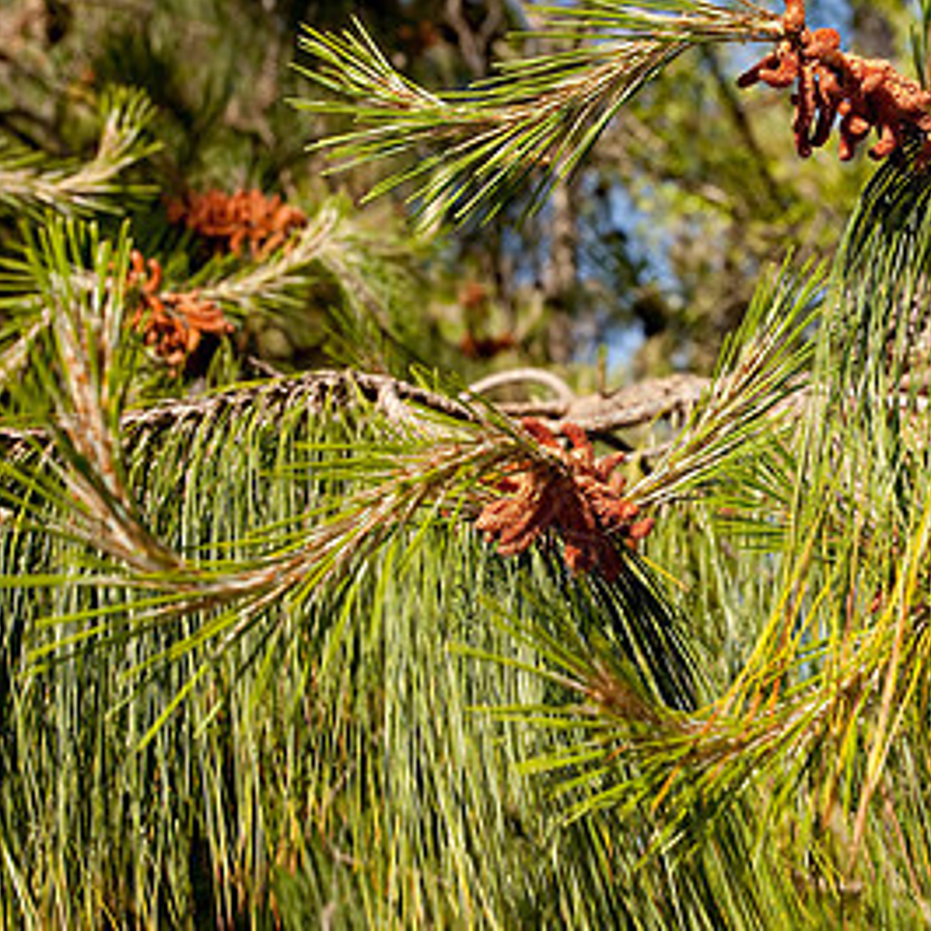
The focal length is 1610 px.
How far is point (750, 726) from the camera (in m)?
0.439
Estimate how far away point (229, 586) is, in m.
0.449
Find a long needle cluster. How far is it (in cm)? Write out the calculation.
Pixel: (523, 92)
Edge pixels: (337, 155), (771, 12)
Size in pixels = sqrt((771 - 337)^2 + (155 - 12)^2) = 457 px
Actual size: about 15.0 cm
Depth = focal length * actual size / size in pixels = 1610 * 15.0 / 457 = 52.8 cm
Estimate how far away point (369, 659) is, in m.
0.530
